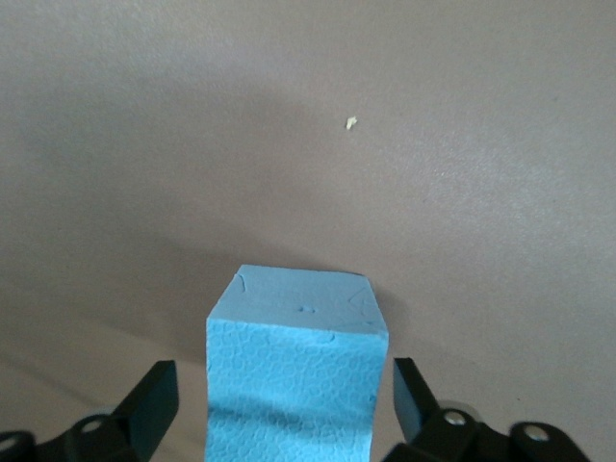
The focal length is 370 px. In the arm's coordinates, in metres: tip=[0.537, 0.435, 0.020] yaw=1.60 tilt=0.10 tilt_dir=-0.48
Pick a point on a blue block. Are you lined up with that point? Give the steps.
Blue block: pixel (294, 371)
Going straight down, the gripper lands at: (285, 368)
Gap right in the image ≈ 0.007 m
Gap up in the image ≈ 0.023 m
Image right, in the arm's axes = (cos(yaw), sin(yaw)) = (cos(1.60), sin(1.60)) = (-0.029, 1.000)
Image up, in the arm's axes = (-sin(yaw), cos(yaw)) = (-1.000, -0.029)
Move = gap right · image right + gap up · image up = 0.007 · (-0.029, 1.000) + 0.023 · (-1.000, -0.029) = (-0.023, 0.006) m
Goal = tip + move = (0.537, 0.435) + (-0.023, 0.006) = (0.514, 0.441) m
Length of the move = √((-0.023)² + 0.006²) = 0.024 m
Lined up (within 0.02 m)? 0.024 ≥ 0.02, so no
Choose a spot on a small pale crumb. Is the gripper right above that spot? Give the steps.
Small pale crumb: pixel (350, 121)
Going straight down, the gripper lands at: (285, 368)
Gap right in the image ≈ 0.028 m
Gap up in the image ≈ 0.105 m
Image right, in the arm's axes = (cos(yaw), sin(yaw)) = (cos(1.60), sin(1.60)) = (-0.029, 1.000)
Image up, in the arm's axes = (-sin(yaw), cos(yaw)) = (-1.000, -0.029)
Move = gap right · image right + gap up · image up = 0.028 · (-0.029, 1.000) + 0.105 · (-1.000, -0.029) = (-0.106, 0.025) m
Goal = tip + move = (0.537, 0.435) + (-0.106, 0.025) = (0.431, 0.460) m
Length of the move = √((-0.106)² + 0.025²) = 0.109 m
Lined up (within 0.02 m)? 0.109 ≥ 0.02, so no
